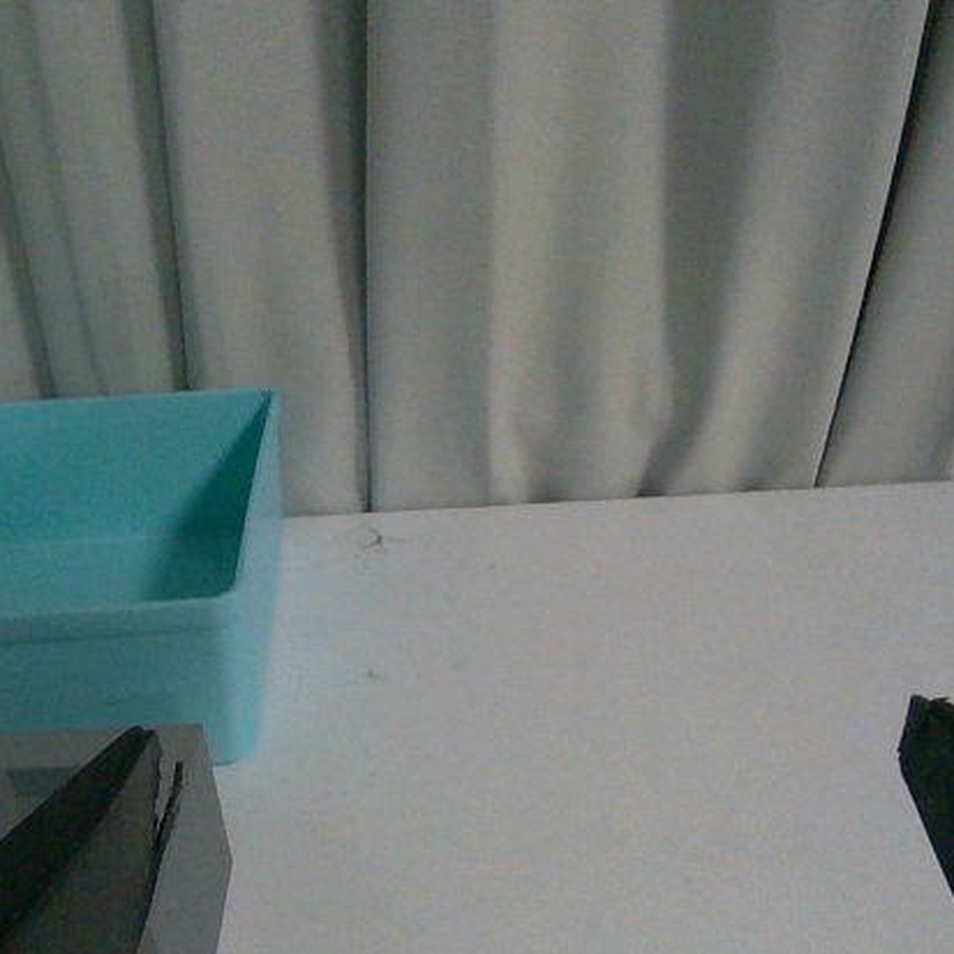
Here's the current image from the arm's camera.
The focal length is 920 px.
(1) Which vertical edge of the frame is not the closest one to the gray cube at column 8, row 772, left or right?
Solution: right
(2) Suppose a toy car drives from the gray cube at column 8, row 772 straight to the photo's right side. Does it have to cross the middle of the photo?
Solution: yes
